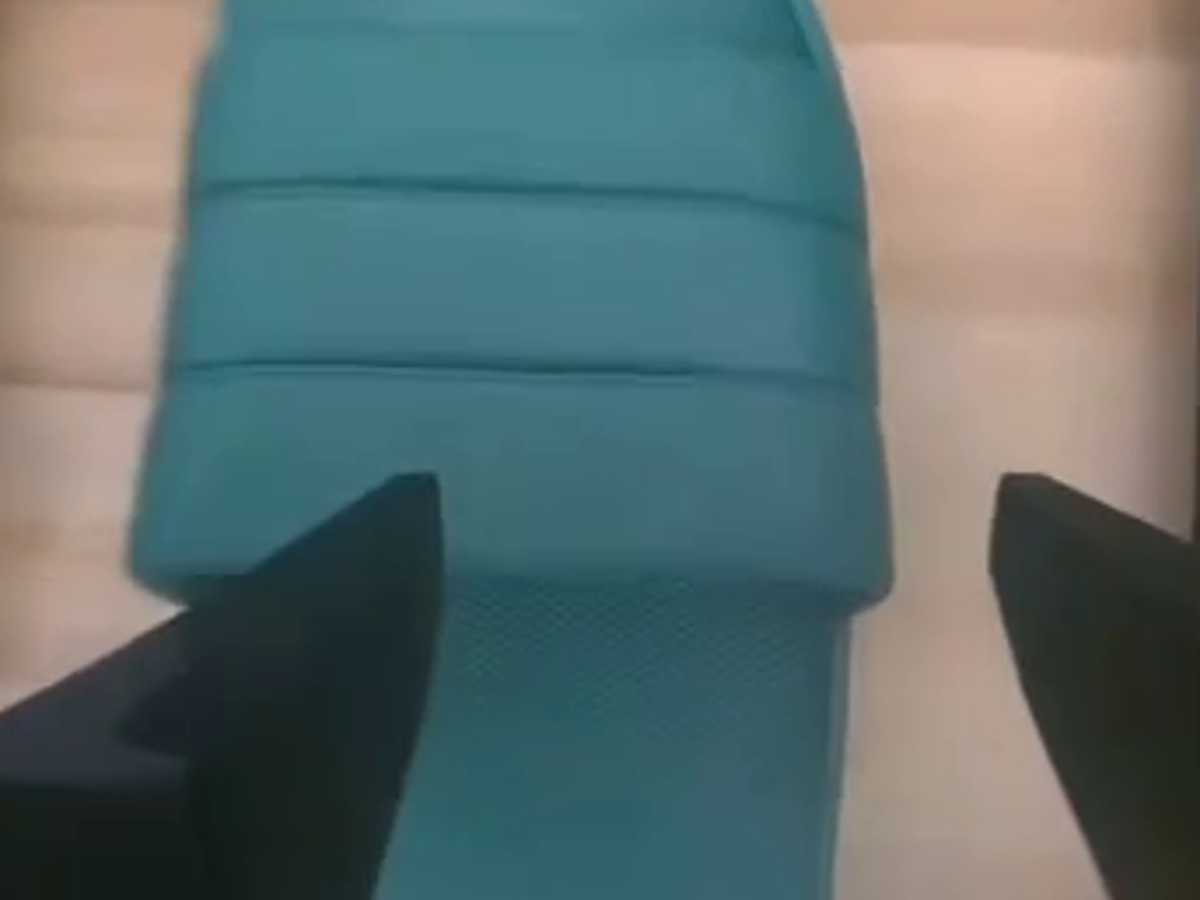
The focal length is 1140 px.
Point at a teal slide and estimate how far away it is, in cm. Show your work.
Pixel: (523, 288)
Edge pixels: (169, 337), (872, 337)
Size in the image = 872 - 169 = 703 px
Actual size ≈ 9.0 cm
Depth = focal length * actual size / size in the image = 1140 * 9.0 / 703 = 14.6 cm
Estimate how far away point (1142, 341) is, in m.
0.200
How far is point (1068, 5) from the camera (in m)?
0.202
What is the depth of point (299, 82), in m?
0.152
